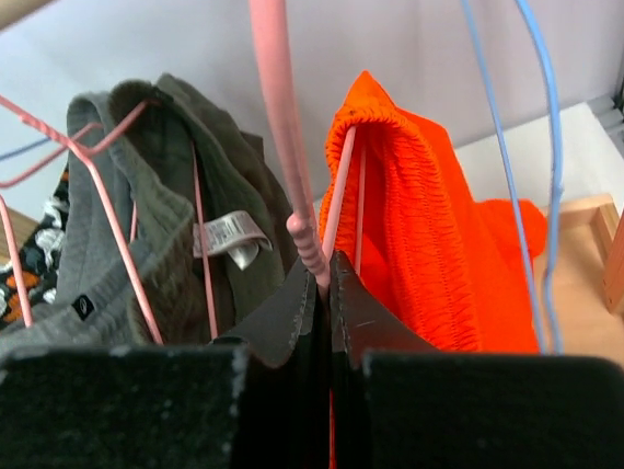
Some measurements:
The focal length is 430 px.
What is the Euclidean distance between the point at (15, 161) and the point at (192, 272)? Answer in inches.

16.8

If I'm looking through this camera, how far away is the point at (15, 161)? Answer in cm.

57.4

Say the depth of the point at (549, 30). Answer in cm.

51.4

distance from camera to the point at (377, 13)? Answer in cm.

47.4

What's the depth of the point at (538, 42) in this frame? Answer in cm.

51.8

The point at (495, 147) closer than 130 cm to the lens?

Yes.

